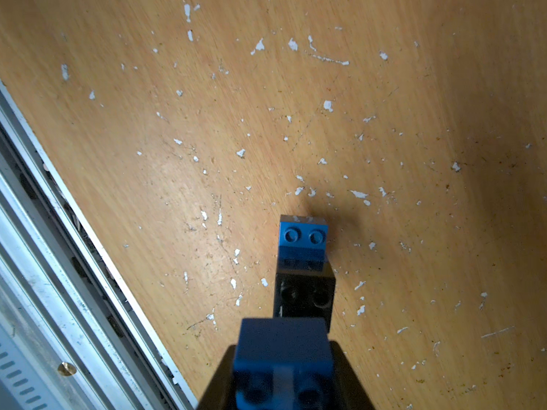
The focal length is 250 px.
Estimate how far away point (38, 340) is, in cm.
24.6
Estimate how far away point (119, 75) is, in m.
0.196
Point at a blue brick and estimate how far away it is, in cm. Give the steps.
Pixel: (283, 363)
Opposite edges: (235, 378), (330, 378)
Apparent size = 330 - 235 = 95 px
True size ≈ 2.8 cm
Distance = focal length * true size / apparent size = 250 * 2.8 / 95 = 7.4 cm
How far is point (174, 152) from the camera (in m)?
0.207
